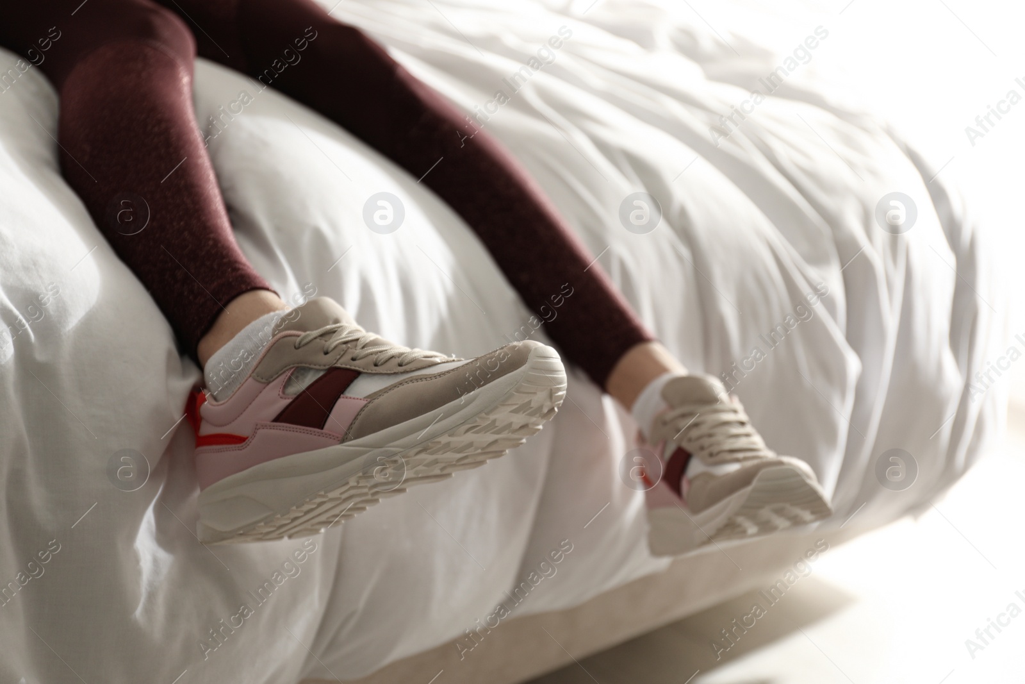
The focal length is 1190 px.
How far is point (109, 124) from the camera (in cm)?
89.8
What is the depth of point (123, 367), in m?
0.796
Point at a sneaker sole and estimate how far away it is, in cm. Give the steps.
Pixel: (360, 467)
Edge pixels: (197, 534), (563, 390)
Size in the image = sqrt((563 - 197)**2 + (534 - 390)**2) = 393 px
Physical size ~ 25.6 cm
Depth = focal length * physical size / size in the image = 1190 * 25.6 / 393 = 77.5 cm
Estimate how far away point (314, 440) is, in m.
0.794
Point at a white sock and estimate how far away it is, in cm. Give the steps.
Pixel: (239, 356)
Edge pixels: (210, 392), (276, 311)
Size in the image = sqrt((276 - 210)**2 + (392 - 311)**2) = 104 px
Physical size ~ 7.2 cm
Depth = focal length * physical size / size in the image = 1190 * 7.2 / 104 = 82.4 cm
